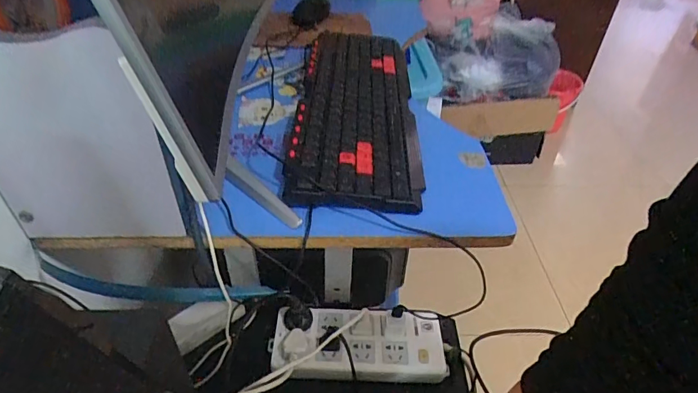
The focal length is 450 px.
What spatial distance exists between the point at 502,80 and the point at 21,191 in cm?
134.3

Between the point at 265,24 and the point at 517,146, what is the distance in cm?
109.4

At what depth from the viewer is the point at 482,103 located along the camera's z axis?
146.2cm

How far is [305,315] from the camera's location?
0.608 meters

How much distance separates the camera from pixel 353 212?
0.464 metres

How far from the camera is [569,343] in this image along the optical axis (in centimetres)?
31.2

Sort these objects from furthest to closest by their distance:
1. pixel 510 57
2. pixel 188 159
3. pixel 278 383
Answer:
1. pixel 510 57
2. pixel 278 383
3. pixel 188 159

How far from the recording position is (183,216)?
1.377ft

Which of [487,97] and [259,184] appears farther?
[487,97]

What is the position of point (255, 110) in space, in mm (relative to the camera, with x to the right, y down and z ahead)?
(-129, -119, 621)

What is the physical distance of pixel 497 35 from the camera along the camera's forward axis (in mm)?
1503

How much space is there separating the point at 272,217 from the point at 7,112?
0.233 meters

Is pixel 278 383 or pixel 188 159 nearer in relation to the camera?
pixel 188 159

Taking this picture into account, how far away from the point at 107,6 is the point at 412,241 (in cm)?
31.9

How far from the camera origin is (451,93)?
4.641ft

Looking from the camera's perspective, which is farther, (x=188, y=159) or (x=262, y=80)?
(x=262, y=80)

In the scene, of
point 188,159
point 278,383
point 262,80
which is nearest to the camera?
point 188,159

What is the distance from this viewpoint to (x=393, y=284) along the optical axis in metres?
0.860

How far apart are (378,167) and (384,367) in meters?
0.262

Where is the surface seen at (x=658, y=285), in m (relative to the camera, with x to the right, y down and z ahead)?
(0.201, 0.058, 0.293)

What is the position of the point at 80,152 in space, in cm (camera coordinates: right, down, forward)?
(-21.7, -3.6, 36.4)

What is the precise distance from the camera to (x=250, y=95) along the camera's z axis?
662 mm

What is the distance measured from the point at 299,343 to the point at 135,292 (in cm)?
22.2
